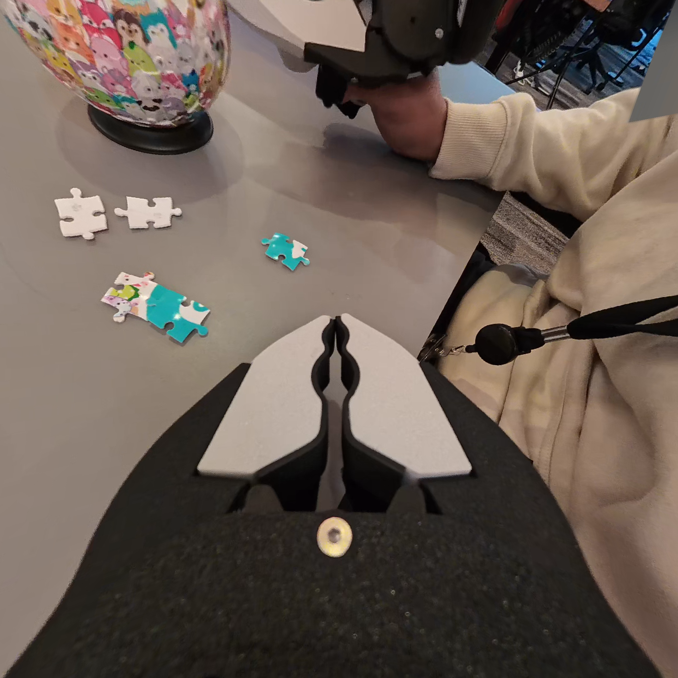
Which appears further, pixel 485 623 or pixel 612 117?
pixel 612 117

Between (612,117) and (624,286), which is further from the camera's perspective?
(612,117)

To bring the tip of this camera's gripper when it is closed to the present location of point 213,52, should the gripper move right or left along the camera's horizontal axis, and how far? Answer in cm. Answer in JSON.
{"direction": "left", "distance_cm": 8.1}

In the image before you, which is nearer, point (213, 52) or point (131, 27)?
point (131, 27)

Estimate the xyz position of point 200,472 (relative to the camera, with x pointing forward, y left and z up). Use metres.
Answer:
(0.063, 0.031, -0.030)

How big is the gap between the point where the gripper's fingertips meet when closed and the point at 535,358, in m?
0.22

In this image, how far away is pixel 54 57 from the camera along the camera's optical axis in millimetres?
164

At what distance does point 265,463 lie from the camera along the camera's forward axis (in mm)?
64

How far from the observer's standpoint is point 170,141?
0.23 m

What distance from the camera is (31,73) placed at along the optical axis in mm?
226

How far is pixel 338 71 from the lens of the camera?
196mm

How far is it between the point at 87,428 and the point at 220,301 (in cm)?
9.9

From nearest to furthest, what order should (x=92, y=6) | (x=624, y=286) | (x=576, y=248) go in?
(x=92, y=6)
(x=624, y=286)
(x=576, y=248)

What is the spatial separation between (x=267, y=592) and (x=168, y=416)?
0.465 ft

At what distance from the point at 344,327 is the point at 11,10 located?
0.25 metres

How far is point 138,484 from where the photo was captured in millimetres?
61

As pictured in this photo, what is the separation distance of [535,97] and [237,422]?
3560 mm

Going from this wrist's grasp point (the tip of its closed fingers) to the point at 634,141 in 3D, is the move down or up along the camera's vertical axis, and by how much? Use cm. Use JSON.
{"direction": "up", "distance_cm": 17.9}

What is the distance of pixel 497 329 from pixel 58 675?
19.7 cm

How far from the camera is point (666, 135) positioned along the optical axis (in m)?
0.26

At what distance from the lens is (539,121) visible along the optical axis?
279 millimetres

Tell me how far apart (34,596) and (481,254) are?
1.493 ft

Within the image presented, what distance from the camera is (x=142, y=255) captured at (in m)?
0.19

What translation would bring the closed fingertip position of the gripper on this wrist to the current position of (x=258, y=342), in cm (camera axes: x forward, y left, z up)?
(4.6, 5.2, -1.2)

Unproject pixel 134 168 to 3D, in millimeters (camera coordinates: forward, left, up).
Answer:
(218, 156, 131)

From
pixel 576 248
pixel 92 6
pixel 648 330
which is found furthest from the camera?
pixel 576 248

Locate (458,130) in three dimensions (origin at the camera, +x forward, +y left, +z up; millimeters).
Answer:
(276, -115, 202)
